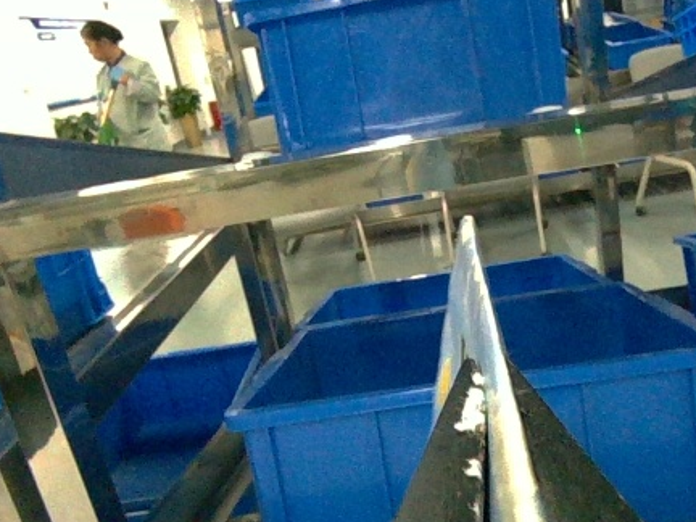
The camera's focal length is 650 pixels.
Please report the distance between the lens and point (x=459, y=13). (Unit: meters) Answer: 0.686
How long would a straight line from point (x=459, y=13) to point (x=443, y=458) be? (Unit: meters) Answer: 0.686
Camera-wise, point (x=468, y=385) or point (x=363, y=194), which is closer? Answer: point (x=468, y=385)
